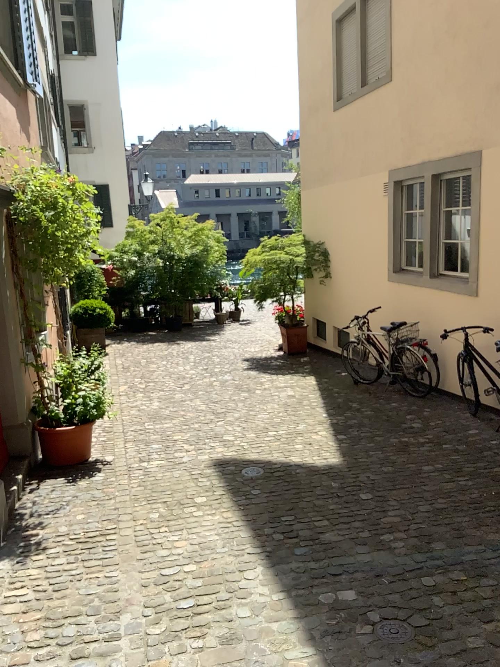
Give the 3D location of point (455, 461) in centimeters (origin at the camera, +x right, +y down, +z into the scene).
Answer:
(171, 108, 464)

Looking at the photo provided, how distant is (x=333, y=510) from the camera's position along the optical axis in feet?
12.7

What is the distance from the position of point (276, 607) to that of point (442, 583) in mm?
904

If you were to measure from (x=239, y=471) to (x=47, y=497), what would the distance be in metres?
1.50

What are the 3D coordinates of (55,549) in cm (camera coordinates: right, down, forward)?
(-123, 136, 347)

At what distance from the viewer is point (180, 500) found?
4.07 m

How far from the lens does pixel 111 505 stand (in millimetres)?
4031

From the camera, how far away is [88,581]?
123 inches

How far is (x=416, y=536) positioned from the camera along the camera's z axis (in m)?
3.48

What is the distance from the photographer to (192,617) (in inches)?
109

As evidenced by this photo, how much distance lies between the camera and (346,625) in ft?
8.75

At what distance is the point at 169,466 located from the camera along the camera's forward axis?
15.4 ft

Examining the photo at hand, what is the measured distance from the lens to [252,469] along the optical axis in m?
4.62

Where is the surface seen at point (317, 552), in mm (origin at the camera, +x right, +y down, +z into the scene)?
(400, 1325, 3340)
